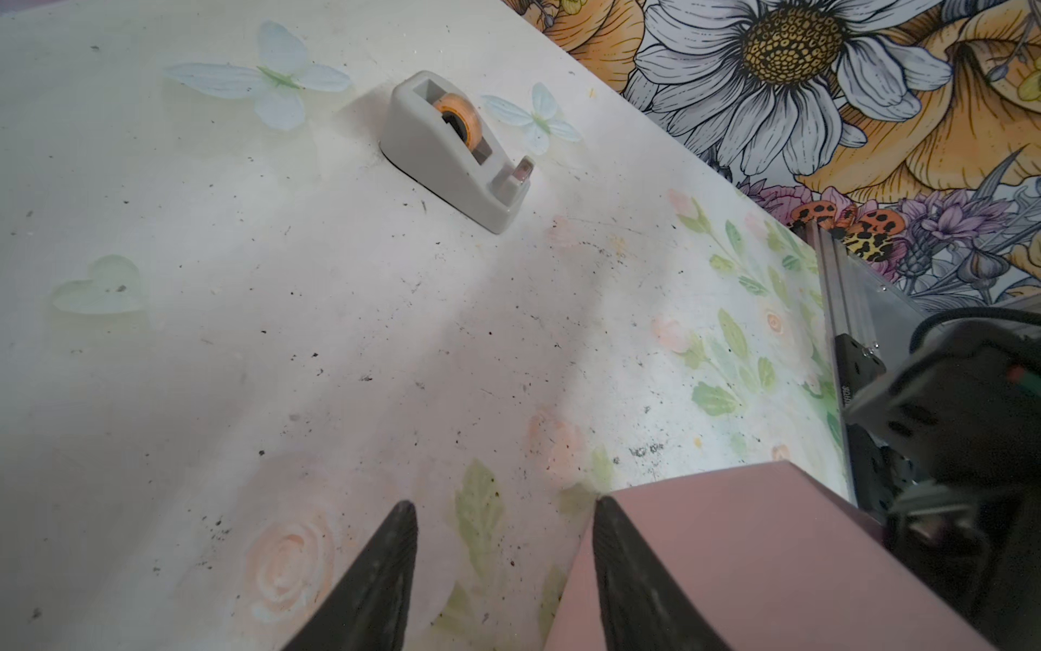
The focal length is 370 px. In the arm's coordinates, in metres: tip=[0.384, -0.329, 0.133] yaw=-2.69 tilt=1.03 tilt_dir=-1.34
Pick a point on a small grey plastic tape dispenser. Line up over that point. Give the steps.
Small grey plastic tape dispenser: at (475, 177)
Spot straight below the gripper: (424, 534)
Gap right in the picture: about 0.009 m
Gap up in the picture: about 0.216 m
Picture right, in the arm's axes = (cos(yaw), sin(yaw)) = (cos(-2.69), sin(-2.69)) = (-0.900, -0.436)
Picture up, in the arm's axes = (-sin(yaw), cos(yaw)) = (0.436, -0.900)
Move = gap right * picture right + gap up * picture up = 0.009 * (-0.900, -0.436) + 0.216 * (0.436, -0.900) = (0.086, -0.198) m
Target = tip + move = (0.384, -0.329) + (0.086, -0.198) = (0.470, -0.527) m
Length of the move = sqrt(0.086^2 + (-0.198)^2) = 0.216 m
Already lined up (within 0.02 m)? 0.216 >= 0.02, so no
